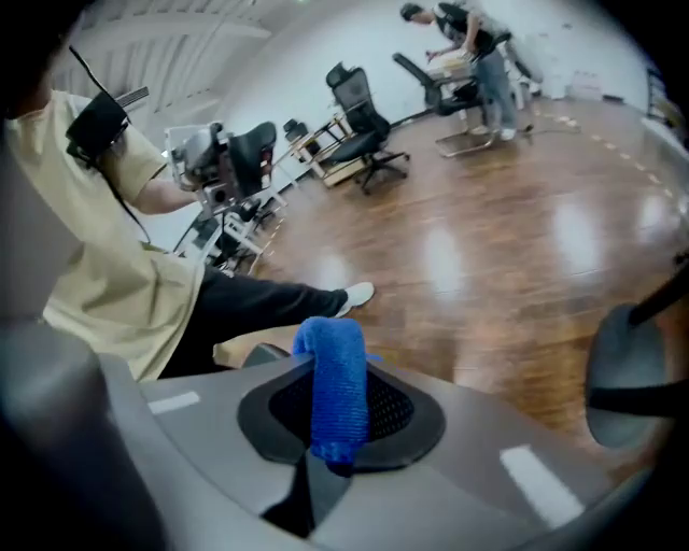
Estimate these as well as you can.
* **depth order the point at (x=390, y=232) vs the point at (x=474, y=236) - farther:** the point at (x=390, y=232)
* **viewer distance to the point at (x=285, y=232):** 7.5 ft
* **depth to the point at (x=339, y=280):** 3.8 ft
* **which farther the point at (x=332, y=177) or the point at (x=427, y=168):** the point at (x=332, y=177)
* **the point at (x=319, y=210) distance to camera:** 6.6 ft
